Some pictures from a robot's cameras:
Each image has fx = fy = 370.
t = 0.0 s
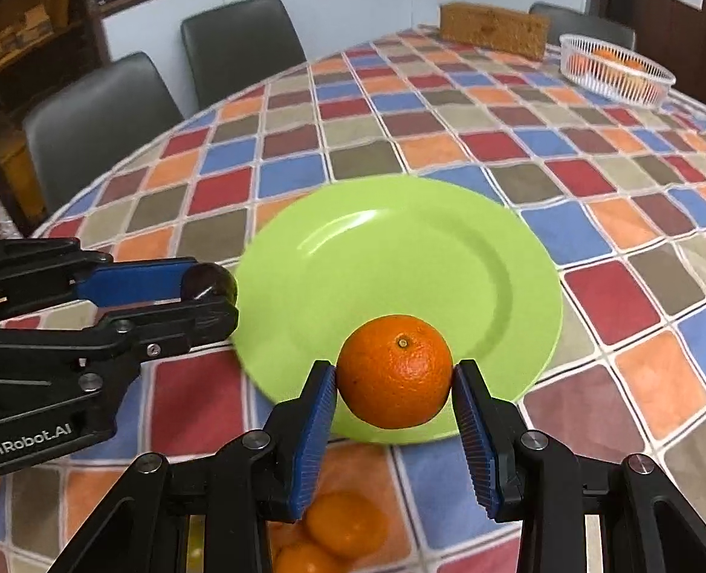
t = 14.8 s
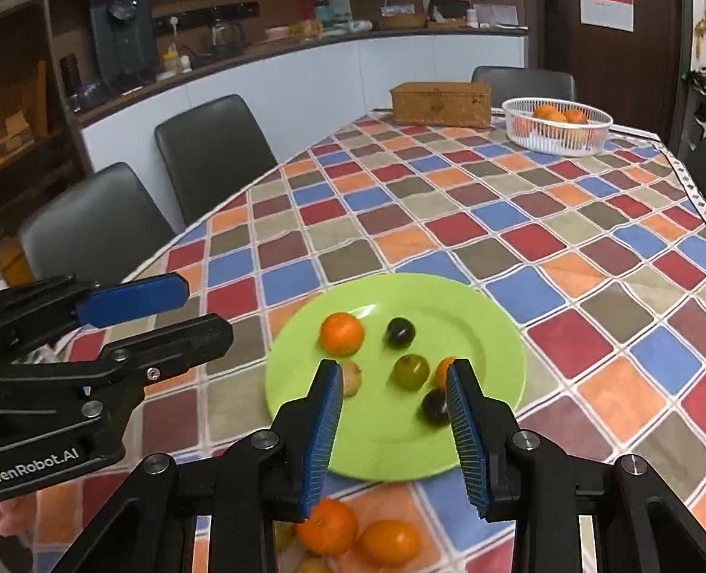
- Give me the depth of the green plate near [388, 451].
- About 0.248 metres.
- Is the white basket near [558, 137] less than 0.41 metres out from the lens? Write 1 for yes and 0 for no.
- 0
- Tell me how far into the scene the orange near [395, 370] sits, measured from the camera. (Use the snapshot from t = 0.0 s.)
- Around 0.113 metres.
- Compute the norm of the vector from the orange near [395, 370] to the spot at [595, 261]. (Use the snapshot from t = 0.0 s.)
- They're about 0.238 metres apart.
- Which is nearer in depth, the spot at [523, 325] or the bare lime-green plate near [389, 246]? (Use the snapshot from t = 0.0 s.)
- Closer: the spot at [523, 325]
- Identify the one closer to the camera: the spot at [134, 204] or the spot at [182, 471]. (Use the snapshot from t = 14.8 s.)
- The spot at [182, 471] is nearer the lens.
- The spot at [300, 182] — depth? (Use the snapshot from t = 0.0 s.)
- The spot at [300, 182] sits about 0.354 metres away.
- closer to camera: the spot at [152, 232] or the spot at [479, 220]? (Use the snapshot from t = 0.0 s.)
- The spot at [479, 220], it seems.
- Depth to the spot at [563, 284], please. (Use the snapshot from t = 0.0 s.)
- Estimated at 0.246 metres.
